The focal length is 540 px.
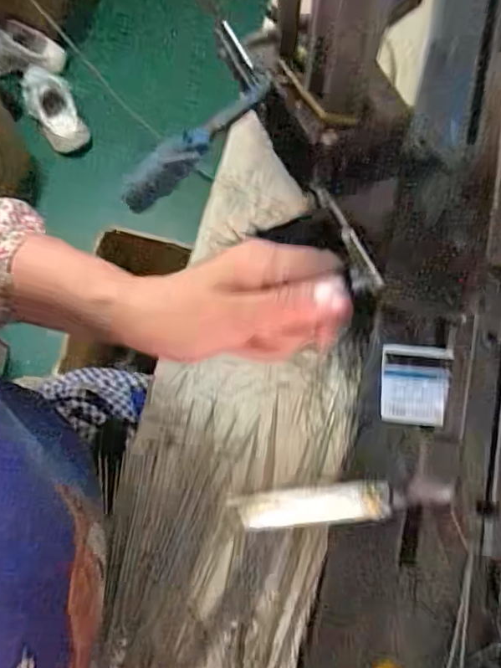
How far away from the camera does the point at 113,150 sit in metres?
1.387

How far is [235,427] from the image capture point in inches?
16.70

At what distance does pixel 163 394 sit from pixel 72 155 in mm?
1097

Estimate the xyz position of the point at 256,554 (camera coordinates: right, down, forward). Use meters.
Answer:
(0.004, 0.161, 0.392)

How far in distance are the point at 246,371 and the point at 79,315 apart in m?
0.156

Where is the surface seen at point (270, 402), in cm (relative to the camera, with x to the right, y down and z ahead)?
(1.6, 5.4, 42.7)

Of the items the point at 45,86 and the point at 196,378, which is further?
the point at 45,86

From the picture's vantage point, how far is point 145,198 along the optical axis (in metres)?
0.410

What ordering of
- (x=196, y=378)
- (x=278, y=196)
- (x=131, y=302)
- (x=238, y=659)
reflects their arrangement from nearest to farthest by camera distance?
(x=131, y=302), (x=238, y=659), (x=196, y=378), (x=278, y=196)

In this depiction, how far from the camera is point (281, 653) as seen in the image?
36.9 cm

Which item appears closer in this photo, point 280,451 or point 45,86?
point 280,451

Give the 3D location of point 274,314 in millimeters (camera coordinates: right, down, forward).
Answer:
(12, -10, 272)

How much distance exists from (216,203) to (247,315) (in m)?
0.259

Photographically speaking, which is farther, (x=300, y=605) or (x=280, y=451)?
(x=280, y=451)

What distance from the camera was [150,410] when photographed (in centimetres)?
42.4

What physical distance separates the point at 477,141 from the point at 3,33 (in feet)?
4.265

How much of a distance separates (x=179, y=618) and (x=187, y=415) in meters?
0.144

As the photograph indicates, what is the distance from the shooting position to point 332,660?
1.190ft

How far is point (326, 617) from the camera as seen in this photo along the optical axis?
0.375 meters

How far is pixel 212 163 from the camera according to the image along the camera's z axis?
0.405 meters

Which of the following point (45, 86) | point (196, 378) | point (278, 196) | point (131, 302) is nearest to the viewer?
point (131, 302)

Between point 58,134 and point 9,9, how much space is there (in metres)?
0.306

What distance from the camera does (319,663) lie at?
363 mm
